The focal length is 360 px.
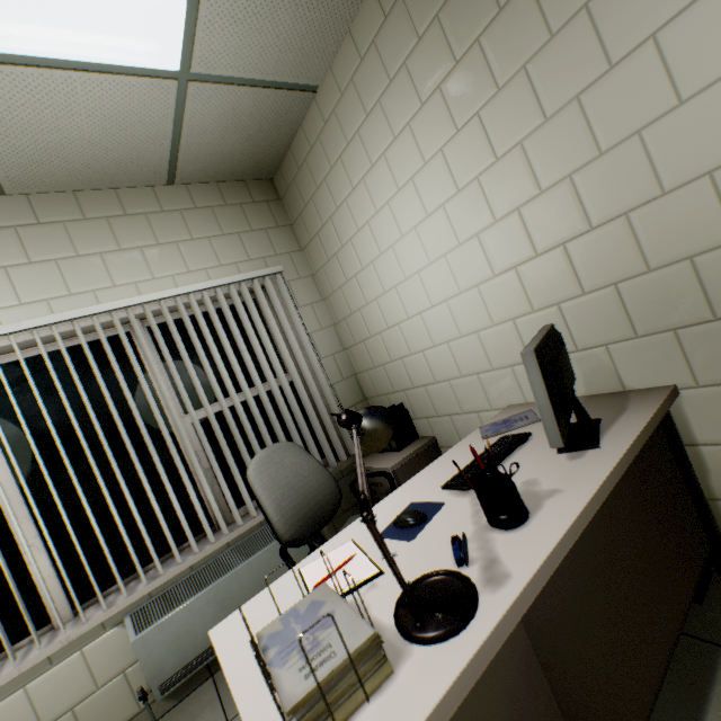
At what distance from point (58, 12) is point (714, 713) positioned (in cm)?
352

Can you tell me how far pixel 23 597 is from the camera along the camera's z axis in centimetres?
207

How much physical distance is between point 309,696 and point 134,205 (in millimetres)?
3087

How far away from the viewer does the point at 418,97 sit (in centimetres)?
194

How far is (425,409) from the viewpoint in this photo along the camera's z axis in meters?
2.77

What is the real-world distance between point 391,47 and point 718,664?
10.0 ft

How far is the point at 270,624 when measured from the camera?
0.89 metres

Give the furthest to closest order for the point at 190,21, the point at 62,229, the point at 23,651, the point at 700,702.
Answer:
the point at 62,229 > the point at 23,651 > the point at 190,21 > the point at 700,702

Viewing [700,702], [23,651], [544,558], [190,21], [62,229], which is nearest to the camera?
[544,558]

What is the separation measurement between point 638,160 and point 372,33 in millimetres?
1607

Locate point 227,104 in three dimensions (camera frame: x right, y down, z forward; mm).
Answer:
(-845, -1622, 2281)

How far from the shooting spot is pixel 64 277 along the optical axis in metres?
2.34

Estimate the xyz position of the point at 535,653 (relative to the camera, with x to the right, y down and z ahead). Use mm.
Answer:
(445, 745, 915)

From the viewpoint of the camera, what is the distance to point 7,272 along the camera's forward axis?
2.20m

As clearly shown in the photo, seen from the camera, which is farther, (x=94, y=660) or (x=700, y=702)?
(x=94, y=660)

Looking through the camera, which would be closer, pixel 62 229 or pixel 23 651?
pixel 23 651

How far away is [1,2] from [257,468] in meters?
2.24

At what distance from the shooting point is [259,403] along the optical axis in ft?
9.70

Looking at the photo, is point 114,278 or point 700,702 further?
point 114,278

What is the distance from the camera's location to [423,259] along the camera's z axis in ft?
7.51

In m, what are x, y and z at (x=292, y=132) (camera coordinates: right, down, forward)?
(-0.53, -1.77, 2.79)

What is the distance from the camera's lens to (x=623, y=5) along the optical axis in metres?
1.24

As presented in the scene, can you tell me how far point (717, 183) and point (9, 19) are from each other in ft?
8.96
